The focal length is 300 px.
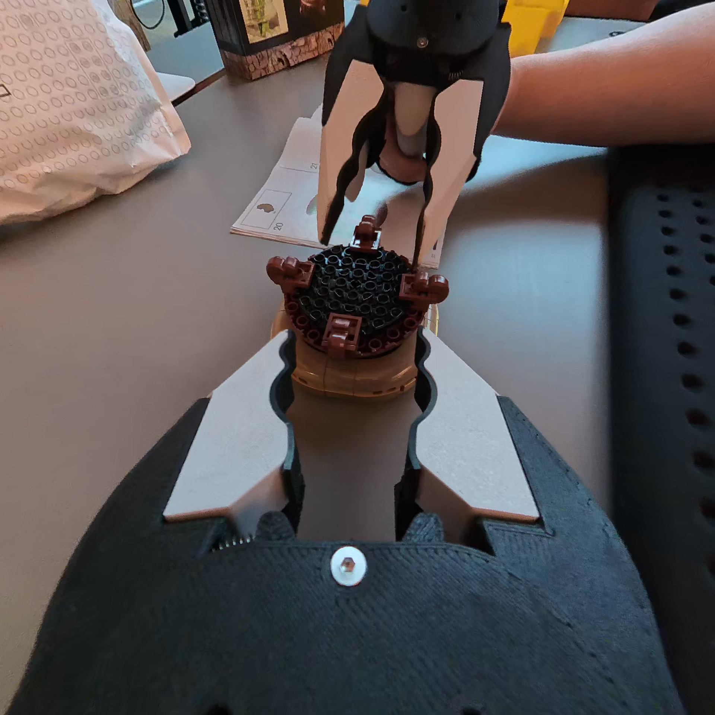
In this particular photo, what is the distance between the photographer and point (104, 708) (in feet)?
0.122

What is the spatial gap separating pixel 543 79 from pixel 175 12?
2708 mm

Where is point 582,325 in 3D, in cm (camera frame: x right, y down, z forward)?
(15.0, -2.2, 20.0)

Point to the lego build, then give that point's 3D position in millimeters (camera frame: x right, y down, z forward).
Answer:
[358, 298], at (0, -31, 155)

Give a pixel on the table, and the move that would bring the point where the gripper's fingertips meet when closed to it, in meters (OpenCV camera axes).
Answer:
(116, 309), offset (-0.172, -0.020, 0.062)

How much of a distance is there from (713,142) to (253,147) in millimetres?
431

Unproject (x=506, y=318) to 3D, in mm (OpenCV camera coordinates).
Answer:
(102, -26, 204)

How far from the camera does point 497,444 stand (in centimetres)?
7.6

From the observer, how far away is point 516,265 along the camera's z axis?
23.0 centimetres

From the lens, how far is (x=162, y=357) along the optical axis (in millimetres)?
194

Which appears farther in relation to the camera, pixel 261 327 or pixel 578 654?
pixel 261 327

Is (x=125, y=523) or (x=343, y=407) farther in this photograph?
(x=343, y=407)

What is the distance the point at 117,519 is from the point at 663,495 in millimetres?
198

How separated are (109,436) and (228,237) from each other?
6.72 inches

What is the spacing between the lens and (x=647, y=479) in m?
0.138

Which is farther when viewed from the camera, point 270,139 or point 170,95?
point 170,95

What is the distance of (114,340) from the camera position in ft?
0.659

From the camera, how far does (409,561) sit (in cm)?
5.1

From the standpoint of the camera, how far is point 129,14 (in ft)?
6.528
